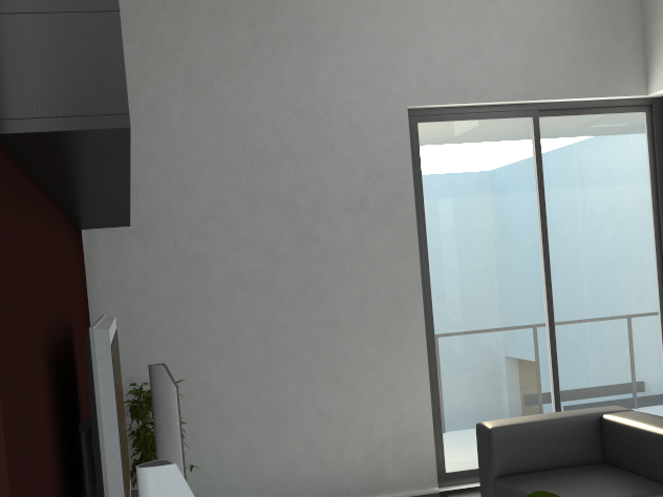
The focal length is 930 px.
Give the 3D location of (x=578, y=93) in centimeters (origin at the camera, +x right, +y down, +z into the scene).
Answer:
(179, -112, 679)

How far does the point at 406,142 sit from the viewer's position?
6.50 m

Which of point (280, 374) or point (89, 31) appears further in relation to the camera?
point (280, 374)

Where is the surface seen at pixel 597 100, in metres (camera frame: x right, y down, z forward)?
(1.96, -1.09, 6.93)

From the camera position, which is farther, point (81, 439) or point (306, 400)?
point (306, 400)

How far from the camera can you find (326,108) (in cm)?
639

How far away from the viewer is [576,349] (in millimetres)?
6845

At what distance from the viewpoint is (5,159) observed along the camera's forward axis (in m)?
2.32

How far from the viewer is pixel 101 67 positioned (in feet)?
7.09

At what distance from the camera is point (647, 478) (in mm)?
4818

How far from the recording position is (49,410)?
2815mm

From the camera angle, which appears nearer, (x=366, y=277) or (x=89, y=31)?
(x=89, y=31)

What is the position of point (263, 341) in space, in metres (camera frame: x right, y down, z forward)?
(-0.45, 0.62, 6.23)

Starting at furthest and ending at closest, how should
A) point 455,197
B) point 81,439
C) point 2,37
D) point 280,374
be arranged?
point 455,197 → point 280,374 → point 81,439 → point 2,37

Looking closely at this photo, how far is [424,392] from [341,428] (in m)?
0.64

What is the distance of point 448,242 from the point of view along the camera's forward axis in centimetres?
664

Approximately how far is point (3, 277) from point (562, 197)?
5.40 m

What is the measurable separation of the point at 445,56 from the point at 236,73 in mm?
1474

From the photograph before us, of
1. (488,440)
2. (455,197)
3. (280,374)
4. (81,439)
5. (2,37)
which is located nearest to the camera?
(2,37)

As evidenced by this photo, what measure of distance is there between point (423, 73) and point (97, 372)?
13.8 feet

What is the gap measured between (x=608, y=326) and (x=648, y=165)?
4.12 feet

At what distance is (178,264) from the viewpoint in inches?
241

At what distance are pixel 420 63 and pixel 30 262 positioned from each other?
4.34 m
